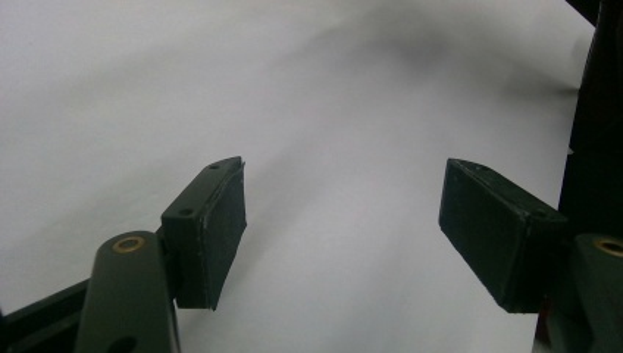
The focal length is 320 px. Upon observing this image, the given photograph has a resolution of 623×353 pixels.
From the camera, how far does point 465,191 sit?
93mm

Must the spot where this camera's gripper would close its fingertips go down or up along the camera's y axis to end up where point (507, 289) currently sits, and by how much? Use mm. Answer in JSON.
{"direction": "down", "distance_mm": 25}

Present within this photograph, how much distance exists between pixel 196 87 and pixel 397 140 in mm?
127

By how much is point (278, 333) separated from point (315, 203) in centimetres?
6.3

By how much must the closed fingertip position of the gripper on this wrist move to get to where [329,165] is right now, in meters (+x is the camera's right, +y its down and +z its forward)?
(0.000, -0.008, 0.069)

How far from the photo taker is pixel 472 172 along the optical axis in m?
0.091

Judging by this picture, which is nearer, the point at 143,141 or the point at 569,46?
the point at 143,141

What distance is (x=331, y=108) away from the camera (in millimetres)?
200

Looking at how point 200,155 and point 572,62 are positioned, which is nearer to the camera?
point 200,155

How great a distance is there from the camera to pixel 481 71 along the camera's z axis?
28.9cm

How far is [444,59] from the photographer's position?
0.275m

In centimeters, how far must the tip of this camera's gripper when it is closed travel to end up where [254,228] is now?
5.6

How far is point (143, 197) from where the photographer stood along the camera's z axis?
0.443 feet

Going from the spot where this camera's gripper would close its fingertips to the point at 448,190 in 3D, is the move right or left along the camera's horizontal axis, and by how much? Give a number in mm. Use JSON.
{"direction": "right", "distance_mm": 34}

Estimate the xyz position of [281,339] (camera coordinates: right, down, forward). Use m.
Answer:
(-0.013, 0.067, 0.132)

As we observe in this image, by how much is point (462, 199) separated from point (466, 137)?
0.166 m

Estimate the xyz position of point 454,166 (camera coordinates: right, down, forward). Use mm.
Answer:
(44, -3, 98)

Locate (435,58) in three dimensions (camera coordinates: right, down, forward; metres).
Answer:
(0.106, -0.101, 0.271)

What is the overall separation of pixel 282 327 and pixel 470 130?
0.202 m

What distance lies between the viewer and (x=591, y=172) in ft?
0.968

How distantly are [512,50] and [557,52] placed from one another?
91 mm

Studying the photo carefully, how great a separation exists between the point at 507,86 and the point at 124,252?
0.336 m

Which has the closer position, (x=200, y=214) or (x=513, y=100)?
(x=200, y=214)

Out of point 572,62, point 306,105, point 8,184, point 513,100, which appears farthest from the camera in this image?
point 572,62

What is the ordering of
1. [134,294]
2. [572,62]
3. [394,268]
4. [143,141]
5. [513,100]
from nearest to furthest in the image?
1. [134,294]
2. [143,141]
3. [394,268]
4. [513,100]
5. [572,62]

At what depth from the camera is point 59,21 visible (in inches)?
6.08

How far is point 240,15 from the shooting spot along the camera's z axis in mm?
204
